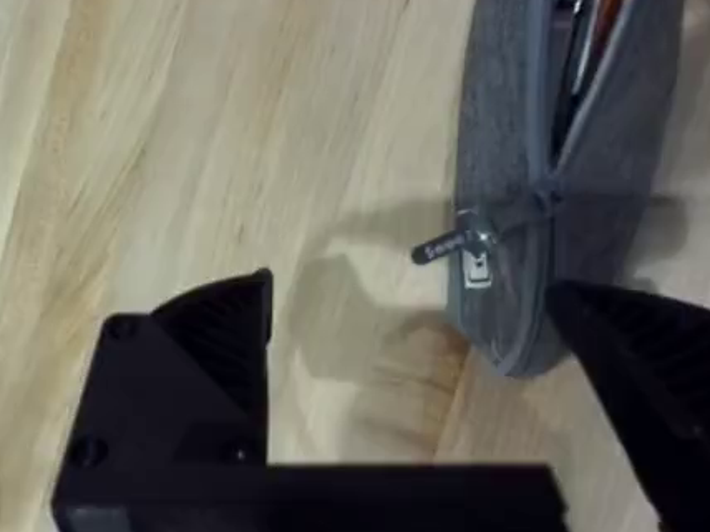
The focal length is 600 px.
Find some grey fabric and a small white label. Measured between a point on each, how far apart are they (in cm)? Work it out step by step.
Grey fabric: pixel (571, 247), depth ≈ 24.3 cm
Small white label: pixel (475, 261), depth ≈ 28.1 cm
Gap in the image plane ≈ 2.7 cm
Depth gap = 28.1 - 24.3 = 3.8 cm
Total distance = √(gap in the image plane² + depth gap²) = √(2.7² + 3.8²) = 4.7 cm
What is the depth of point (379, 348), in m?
0.341
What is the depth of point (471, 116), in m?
0.285
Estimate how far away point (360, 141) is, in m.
0.349
